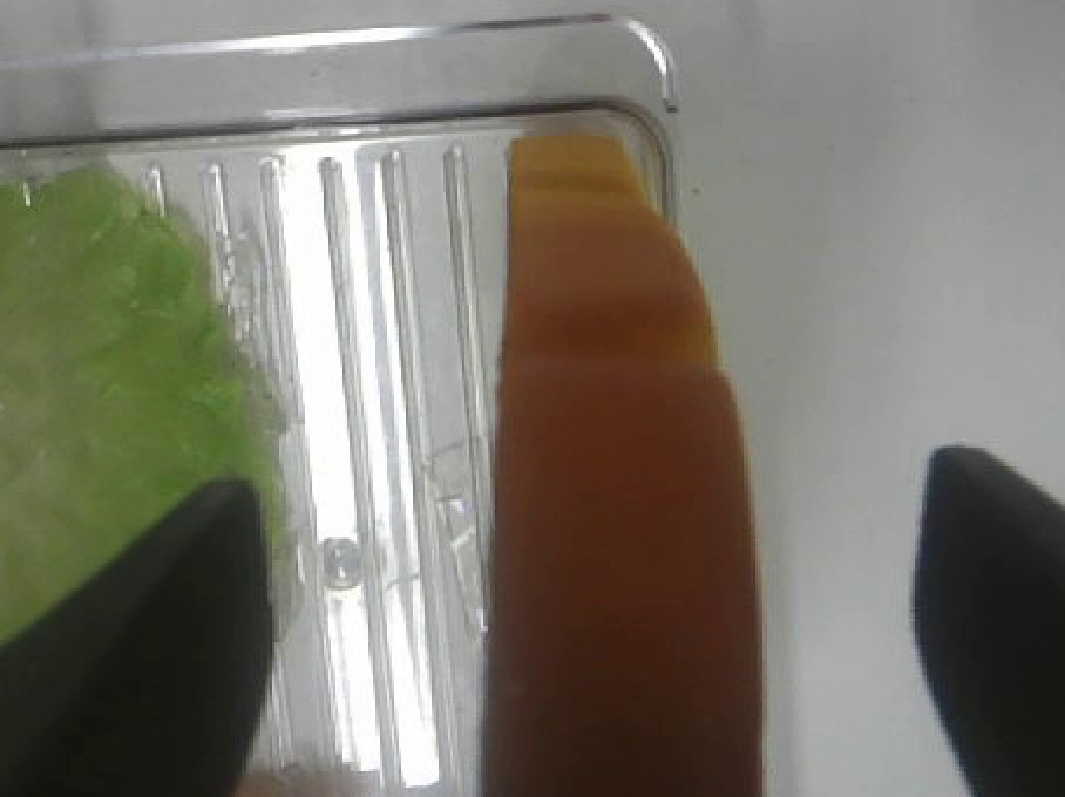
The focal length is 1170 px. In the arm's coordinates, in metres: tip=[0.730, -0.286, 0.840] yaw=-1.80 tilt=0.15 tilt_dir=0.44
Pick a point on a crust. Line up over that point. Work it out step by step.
Crust: pixel (608, 545)
Going straight down, the gripper lands at: (609, 285)
Offset right in the image ≈ 0.005 m
Offset up in the image ≈ 0.020 m, ignoring height (the point only appears below the landing spot because of the viewpoint)
Image right, in the arm's axes = (cos(yaw), sin(yaw)) = (cos(-1.80), sin(-1.80)) = (-0.227, -0.974)
Image up, in the arm's axes = (-sin(yaw), cos(yaw)) = (0.974, -0.227)
Move = offset right × image right + offset up × image up = 0.005 × (-0.227, -0.974) + 0.020 × (0.974, -0.227) = (0.018, -0.009) m
Target = tip + move = (0.730, -0.286) + (0.018, -0.009) = (0.748, -0.295) m
Distance to move = √(0.018² + (-0.009)²) = 0.02012 m
Already lined up (within 0.02 m)? 0.02012 ≥ 0.02, so no
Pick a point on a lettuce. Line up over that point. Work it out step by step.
Lettuce: pixel (10, 427)
Going straight down, the gripper lands at: (609, 285)
Offset right in the image ≈ -0.097 m
Offset up in the image ≈ -0.019 m
Image right, in the arm's axes = (cos(yaw), sin(yaw)) = (cos(-1.80), sin(-1.80)) = (-0.227, -0.974)
Image up, in the arm's axes = (-sin(yaw), cos(yaw)) = (0.974, -0.227)
Move = offset right × image right + offset up × image up = -0.097 × (-0.227, -0.974) + (-0.019) × (0.974, -0.227) = (0.004, 0.099) m
Target = tip + move = (0.730, -0.286) + (0.004, 0.099) = (0.734, -0.187) m
Distance to move = √(0.004² + 0.099²) = 0.099 m
Already lined up (within 0.02 m)? 0.099 ≥ 0.02, so no
